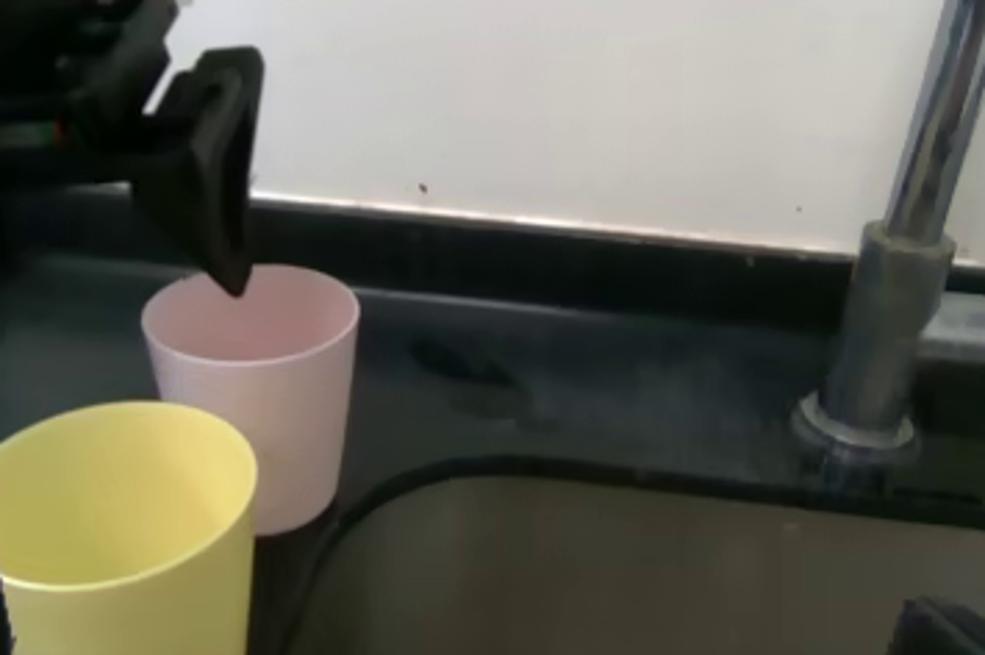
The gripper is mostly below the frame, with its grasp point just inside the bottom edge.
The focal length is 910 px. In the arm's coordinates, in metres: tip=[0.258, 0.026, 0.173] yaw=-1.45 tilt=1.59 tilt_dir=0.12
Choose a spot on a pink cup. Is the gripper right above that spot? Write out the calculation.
Pink cup: at (256, 381)
Going straight down, the gripper lands: below the picture
Error right in the picture ≈ -0.065 m
Error up in the picture ≈ 0.185 m
Picture right, in the arm's axes = (cos(yaw), sin(yaw)) = (cos(-1.45), sin(-1.45)) = (0.121, -0.993)
Picture up, in the arm's axes = (-sin(yaw), cos(yaw)) = (0.993, 0.121)
Move = error right * picture right + error up * picture up = -0.065 * (0.121, -0.993) + 0.185 * (0.993, 0.121) = (0.176, 0.087) m
Target = tip + move = (0.258, 0.026) + (0.176, 0.087) = (0.434, 0.113) m
Distance to move = sqrt(0.176^2 + 0.087^2) = 0.196 m
Lined up (within 0.02 m)? 0.196 >= 0.02, so no
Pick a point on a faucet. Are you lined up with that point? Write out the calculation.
Faucet: at (914, 326)
Going straight down, the gripper lands: below the picture
Error right in the picture ≈ 0.195 m
Error up in the picture ≈ 0.270 m
Picture right, in the arm's axes = (cos(yaw), sin(yaw)) = (cos(-1.45), sin(-1.45)) = (0.121, -0.993)
Picture up, in the arm's axes = (-sin(yaw), cos(yaw)) = (0.993, 0.121)
Move = error right * picture right + error up * picture up = 0.195 * (0.121, -0.993) + 0.270 * (0.993, 0.121) = (0.292, -0.161) m
Target = tip + move = (0.258, 0.026) + (0.292, -0.161) = (0.550, -0.135) m
Distance to move = sqrt(0.292^2 + (-0.161)^2) = 0.333 m
Lined up (within 0.02 m)? 0.333 >= 0.02, so no
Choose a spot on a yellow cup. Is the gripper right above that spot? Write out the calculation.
Yellow cup: at (101, 503)
Going straight down, the gripper lands: below the picture
Error right in the picture ≈ -0.105 m
Error up in the picture ≈ 0.141 m
Picture right, in the arm's axes = (cos(yaw), sin(yaw)) = (cos(-1.45), sin(-1.45)) = (0.121, -0.993)
Picture up, in the arm's axes = (-sin(yaw), cos(yaw)) = (0.993, 0.121)
Move = error right * picture right + error up * picture up = -0.105 * (0.121, -0.993) + 0.141 * (0.993, 0.121) = (0.127, 0.121) m
Target = tip + move = (0.258, 0.026) + (0.127, 0.121) = (0.385, 0.147) m
Distance to move = sqrt(0.127^2 + 0.121^2) = 0.175 m
Lined up (within 0.02 m)? 0.175 >= 0.02, so no
